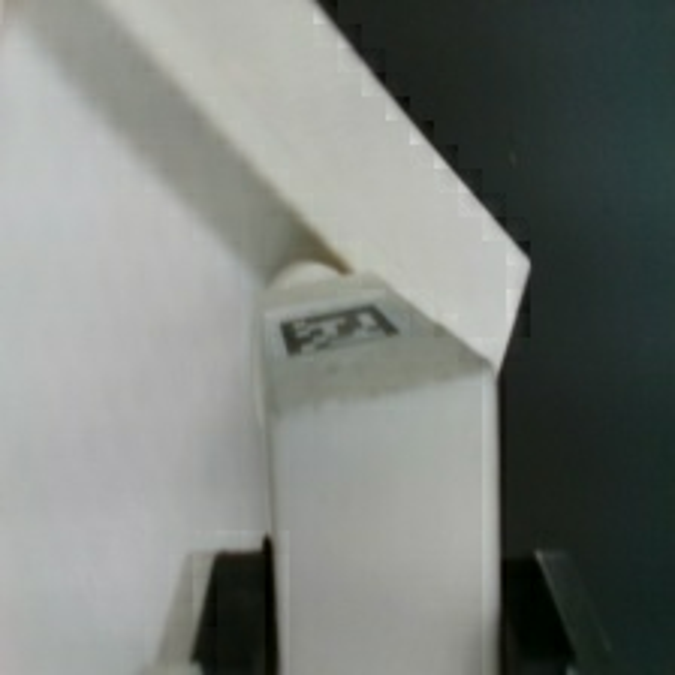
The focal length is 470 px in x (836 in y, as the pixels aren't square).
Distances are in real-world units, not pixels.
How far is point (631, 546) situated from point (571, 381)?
0.045m

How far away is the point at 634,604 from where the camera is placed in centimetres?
18.0

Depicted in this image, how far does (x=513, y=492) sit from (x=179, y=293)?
4.68 inches

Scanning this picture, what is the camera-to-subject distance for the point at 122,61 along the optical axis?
136mm

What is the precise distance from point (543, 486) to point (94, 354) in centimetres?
15.0

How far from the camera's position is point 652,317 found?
17.5cm

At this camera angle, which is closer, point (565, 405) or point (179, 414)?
point (179, 414)

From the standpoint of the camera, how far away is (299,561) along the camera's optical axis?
6.5 centimetres

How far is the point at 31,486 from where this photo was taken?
0.140 meters

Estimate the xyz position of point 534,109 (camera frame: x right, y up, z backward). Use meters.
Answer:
(0.065, 0.042, -0.161)

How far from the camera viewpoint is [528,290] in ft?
0.542

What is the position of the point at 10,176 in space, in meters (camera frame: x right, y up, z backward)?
(-0.093, 0.025, -0.133)

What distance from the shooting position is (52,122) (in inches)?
5.27

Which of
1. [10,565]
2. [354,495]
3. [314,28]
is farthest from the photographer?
[10,565]

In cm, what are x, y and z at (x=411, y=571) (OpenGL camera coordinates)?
(1.0, -1.9, -6.7)

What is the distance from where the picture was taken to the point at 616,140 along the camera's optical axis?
168mm

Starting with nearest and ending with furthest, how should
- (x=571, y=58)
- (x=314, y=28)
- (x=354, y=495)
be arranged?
(x=354, y=495), (x=314, y=28), (x=571, y=58)

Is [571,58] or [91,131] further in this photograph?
[571,58]

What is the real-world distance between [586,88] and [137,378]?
156 mm

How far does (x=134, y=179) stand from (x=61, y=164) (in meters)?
0.019

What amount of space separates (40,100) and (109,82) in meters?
0.019

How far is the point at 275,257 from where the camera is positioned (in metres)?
0.146

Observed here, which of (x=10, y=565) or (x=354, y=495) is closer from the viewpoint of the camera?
(x=354, y=495)
